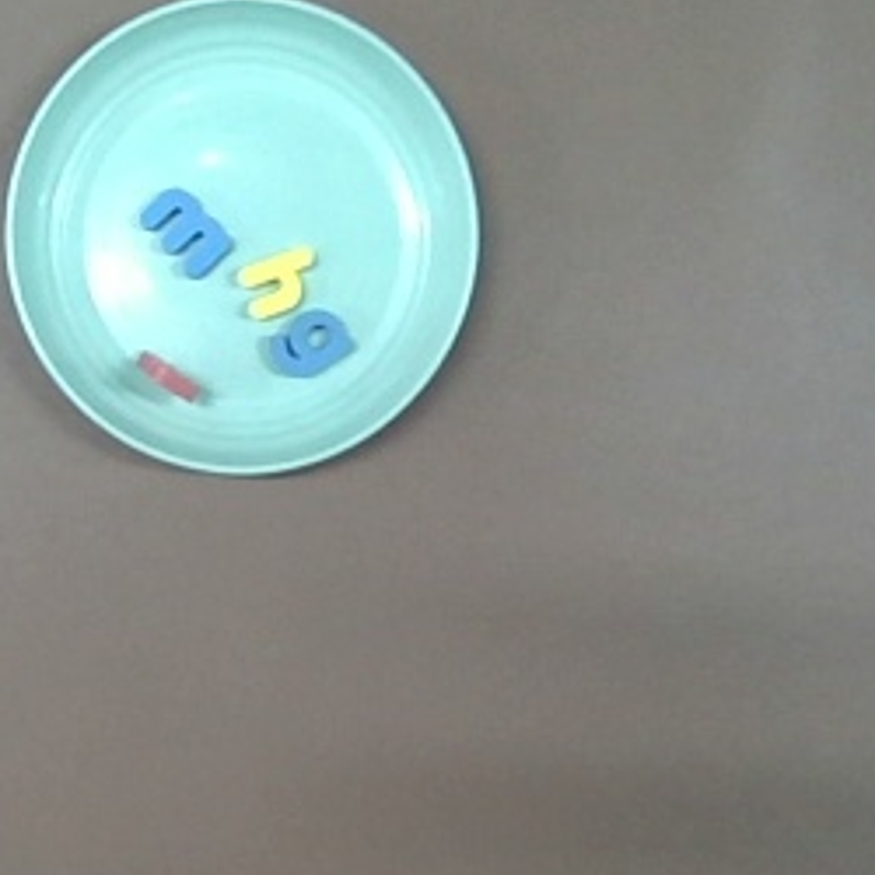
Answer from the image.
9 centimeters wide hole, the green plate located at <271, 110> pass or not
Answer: No.
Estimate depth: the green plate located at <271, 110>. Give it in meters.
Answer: 0.587
